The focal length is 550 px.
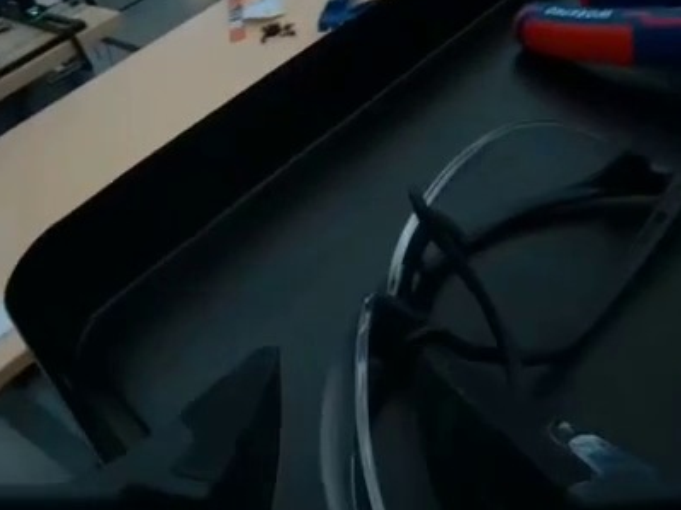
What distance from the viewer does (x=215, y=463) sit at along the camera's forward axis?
60 mm

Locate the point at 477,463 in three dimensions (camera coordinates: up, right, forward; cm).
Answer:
(-2.9, 1.9, 7.7)

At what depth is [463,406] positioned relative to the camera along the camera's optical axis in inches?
3.19

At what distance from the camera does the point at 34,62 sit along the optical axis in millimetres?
1222

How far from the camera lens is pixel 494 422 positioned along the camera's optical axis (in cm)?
7.4

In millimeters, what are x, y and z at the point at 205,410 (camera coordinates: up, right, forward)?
(-22, -19, 75)

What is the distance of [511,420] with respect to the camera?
0.244 feet

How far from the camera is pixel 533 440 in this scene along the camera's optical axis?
0.069 metres

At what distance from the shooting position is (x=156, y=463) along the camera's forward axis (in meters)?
0.060

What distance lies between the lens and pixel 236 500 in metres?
0.064

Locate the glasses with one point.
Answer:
(494, 306)
